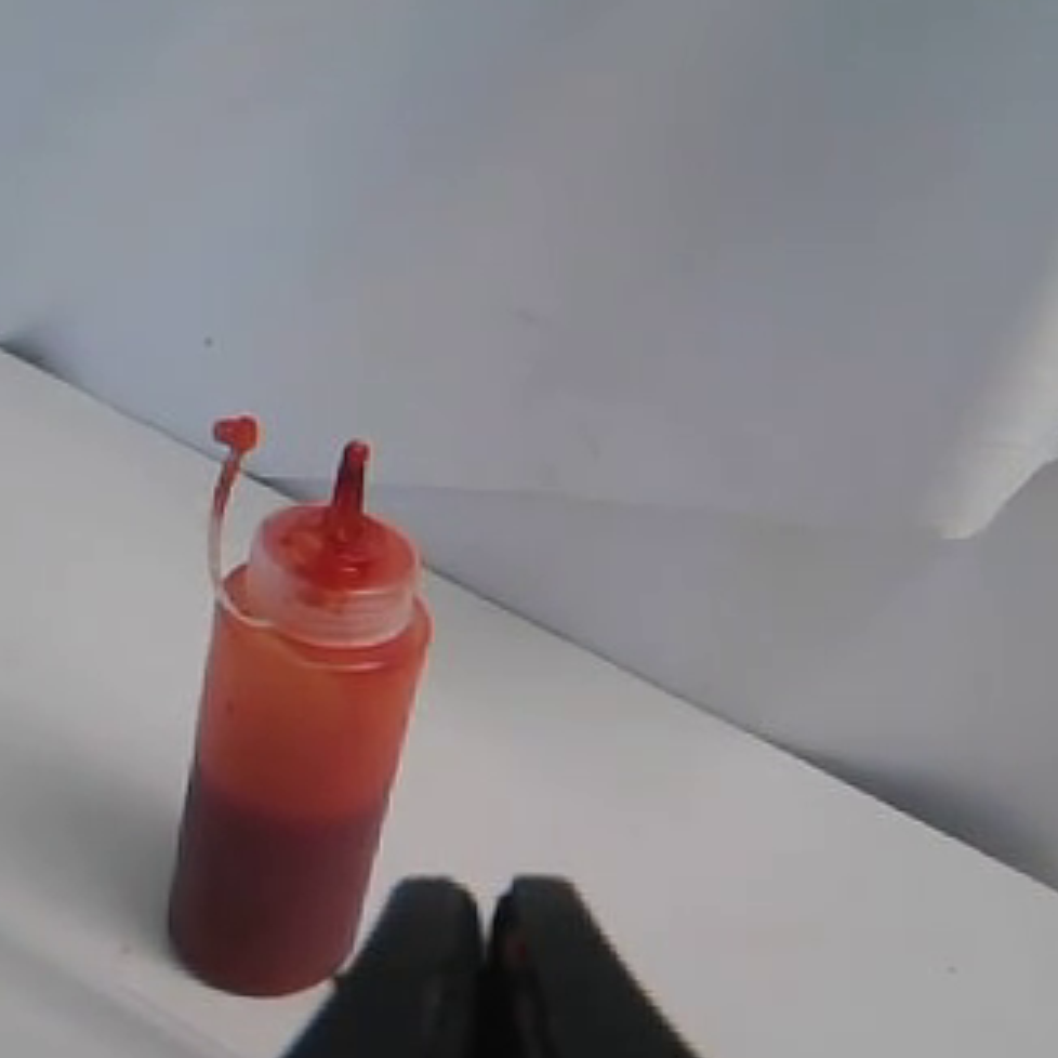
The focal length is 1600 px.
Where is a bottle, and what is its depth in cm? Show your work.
Pixel: (319, 644)
Edges: (202, 703), (405, 722)
Span in pixels = √((405 - 202)² + (722 - 703)²) = 204 px
Physical span ≈ 6.5 cm
Distance from the camera = focal length × physical span / span in pixels = 1600 × 6.5 / 204 = 51.0 cm
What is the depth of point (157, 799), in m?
0.639
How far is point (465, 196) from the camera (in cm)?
72.5
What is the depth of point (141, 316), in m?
0.865
